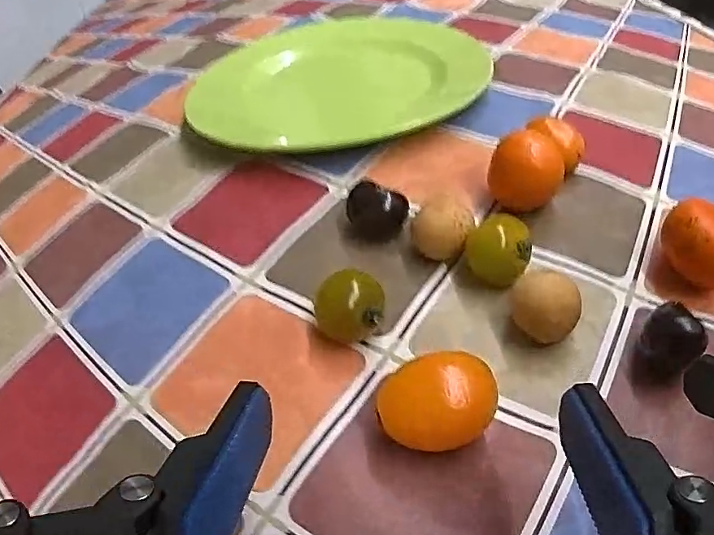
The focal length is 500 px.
Sweeping the gripper from the image's right edge toward its left edge, which object does it meet first, the big orange at pixel (x=701, y=242) or the small orange at pixel (x=437, y=399)?
Answer:
The big orange.
If a cursor that belongs on the big orange at pixel (x=701, y=242) sat on the small orange at pixel (x=437, y=399) instead, which way would it be off, right or left?
Answer:
Left.
If you had to point to where the dark plum isn't, would you point left or right of centre?
Answer:
Left.
A curtain is raised over the photo from its bottom edge. Which of the big orange at pixel (x=701, y=242) or the dark plum gets covered first?
Answer:
The dark plum.
What sign is the dark plum's horizontal offset from centre if leftward counts as positive, negative or positive?
Answer:
Negative.
